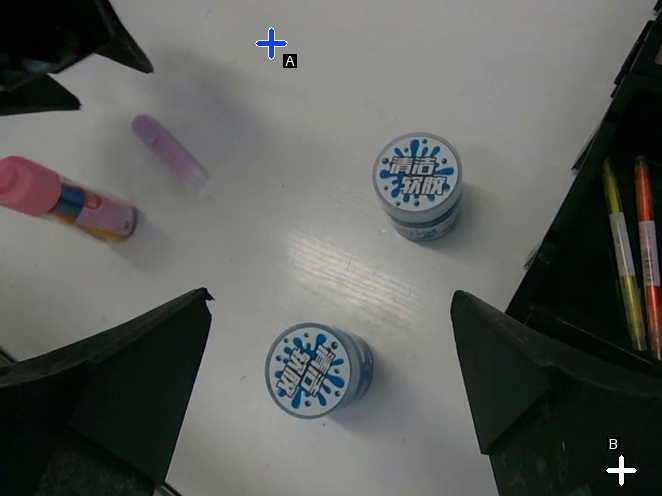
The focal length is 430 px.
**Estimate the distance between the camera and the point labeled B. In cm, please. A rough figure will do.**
6

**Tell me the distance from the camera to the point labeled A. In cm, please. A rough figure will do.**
45

